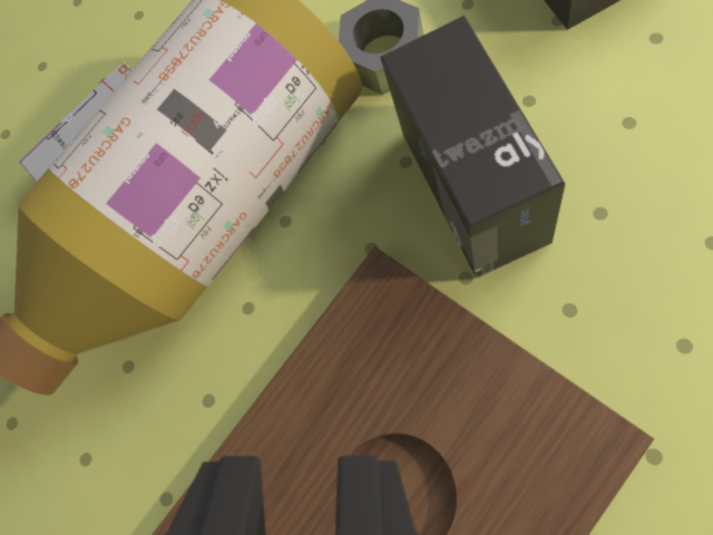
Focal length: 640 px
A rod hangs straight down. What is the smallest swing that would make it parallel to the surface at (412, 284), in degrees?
90 degrees
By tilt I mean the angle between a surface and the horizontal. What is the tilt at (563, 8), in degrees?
90 degrees
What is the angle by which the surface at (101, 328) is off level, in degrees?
75 degrees
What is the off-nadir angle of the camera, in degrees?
21 degrees
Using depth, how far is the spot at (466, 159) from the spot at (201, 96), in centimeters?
9 centimetres
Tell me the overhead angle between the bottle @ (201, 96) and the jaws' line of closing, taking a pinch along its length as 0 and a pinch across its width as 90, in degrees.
52 degrees
